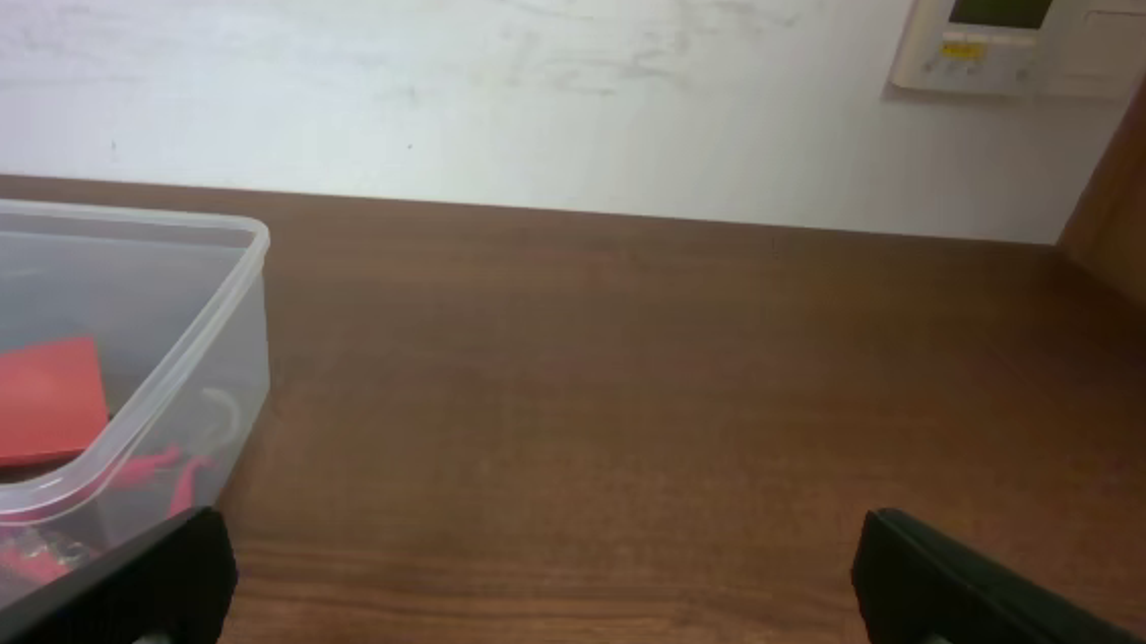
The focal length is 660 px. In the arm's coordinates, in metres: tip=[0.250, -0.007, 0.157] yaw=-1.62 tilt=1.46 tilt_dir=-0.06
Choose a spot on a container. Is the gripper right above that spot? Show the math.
Container: pixel (23, 273)
Spot straight below the gripper: below the picture
Gap right in the picture ≈ -0.260 m
Gap up in the picture ≈ 0.232 m
Picture right, in the arm's axes = (cos(yaw), sin(yaw)) = (cos(-1.62), sin(-1.62)) = (-0.049, -0.999)
Picture up, in the arm's axes = (-sin(yaw), cos(yaw)) = (0.999, -0.049)
Move = gap right * picture right + gap up * picture up = -0.260 * (-0.049, -0.999) + 0.232 * (0.999, -0.049) = (0.245, 0.248) m
New position = tip + move = (0.250, -0.007) + (0.245, 0.248) = (0.495, 0.241) m
Distance to move = sqrt(0.245^2 + 0.248^2) = 0.349 m
Lined up (within 0.02 m)? 0.349 >= 0.02, so no
